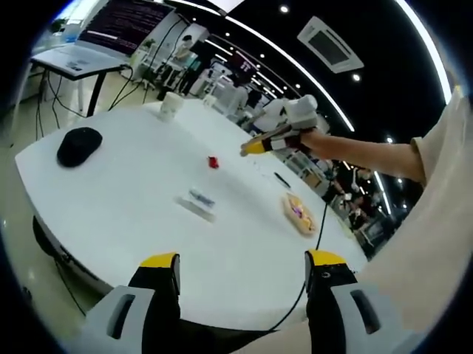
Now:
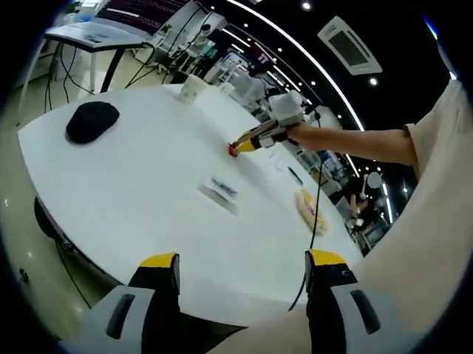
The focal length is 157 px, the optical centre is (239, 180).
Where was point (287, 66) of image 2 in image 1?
[270, 71]
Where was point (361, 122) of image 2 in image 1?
[349, 120]
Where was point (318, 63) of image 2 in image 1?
[301, 65]
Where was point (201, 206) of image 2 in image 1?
[179, 218]
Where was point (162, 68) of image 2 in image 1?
[147, 83]
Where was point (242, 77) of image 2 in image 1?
[226, 86]
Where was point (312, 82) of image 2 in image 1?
[297, 85]
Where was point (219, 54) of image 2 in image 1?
[203, 65]
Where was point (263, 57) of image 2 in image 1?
[245, 65]
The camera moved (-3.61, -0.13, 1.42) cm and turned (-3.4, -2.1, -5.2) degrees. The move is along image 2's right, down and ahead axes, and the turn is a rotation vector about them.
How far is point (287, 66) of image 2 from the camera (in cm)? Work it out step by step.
Match in image 1: (270, 71)
Lens distortion: too large to triangulate
Depth by eye ≈ 449.0 cm
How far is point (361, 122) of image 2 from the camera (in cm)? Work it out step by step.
Match in image 1: (349, 120)
Lens distortion: too large to triangulate
Depth by eye ≈ 312.6 cm
